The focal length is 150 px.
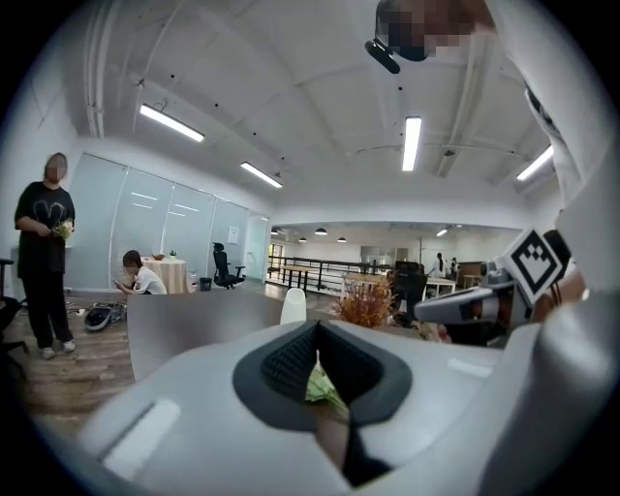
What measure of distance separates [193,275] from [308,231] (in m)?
3.968

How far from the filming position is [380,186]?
3467mm

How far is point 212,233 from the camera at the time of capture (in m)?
3.165

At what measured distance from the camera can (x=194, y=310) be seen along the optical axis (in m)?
0.527

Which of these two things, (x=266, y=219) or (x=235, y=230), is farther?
(x=266, y=219)

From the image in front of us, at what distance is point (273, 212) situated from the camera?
16.428 feet

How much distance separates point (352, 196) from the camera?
379.9cm

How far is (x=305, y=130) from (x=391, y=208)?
8.779 feet

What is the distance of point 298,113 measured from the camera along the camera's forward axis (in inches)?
84.85

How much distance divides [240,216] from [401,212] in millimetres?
4253

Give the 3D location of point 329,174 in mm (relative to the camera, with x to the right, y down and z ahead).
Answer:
(518, -2185, 4108)

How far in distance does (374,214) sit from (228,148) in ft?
13.194

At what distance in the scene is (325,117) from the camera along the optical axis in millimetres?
2238

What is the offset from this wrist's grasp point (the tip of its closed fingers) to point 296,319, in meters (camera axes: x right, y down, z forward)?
(-0.052, 0.147, 0.270)

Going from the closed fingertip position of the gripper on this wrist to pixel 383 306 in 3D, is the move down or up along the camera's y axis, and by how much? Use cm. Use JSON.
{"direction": "down", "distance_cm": 11.4}

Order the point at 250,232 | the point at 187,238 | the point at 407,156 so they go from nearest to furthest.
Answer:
the point at 407,156, the point at 187,238, the point at 250,232

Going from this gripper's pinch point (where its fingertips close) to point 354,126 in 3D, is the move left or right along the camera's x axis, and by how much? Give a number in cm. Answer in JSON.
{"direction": "right", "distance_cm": 82.2}

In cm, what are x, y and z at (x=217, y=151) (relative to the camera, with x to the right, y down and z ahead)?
(-243.9, -245.9, 295.2)

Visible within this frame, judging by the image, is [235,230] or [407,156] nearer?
[407,156]

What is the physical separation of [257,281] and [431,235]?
641.3 cm

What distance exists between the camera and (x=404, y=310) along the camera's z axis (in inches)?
60.79

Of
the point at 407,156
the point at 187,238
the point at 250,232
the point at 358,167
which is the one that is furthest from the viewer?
the point at 250,232

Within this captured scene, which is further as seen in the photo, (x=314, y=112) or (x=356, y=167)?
(x=356, y=167)

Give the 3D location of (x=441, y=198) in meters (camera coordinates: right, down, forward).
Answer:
(3.086, -1.183, 2.731)

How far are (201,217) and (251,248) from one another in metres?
1.863

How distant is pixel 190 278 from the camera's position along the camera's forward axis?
8.657 feet

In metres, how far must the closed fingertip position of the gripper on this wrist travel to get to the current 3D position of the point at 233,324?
0.579
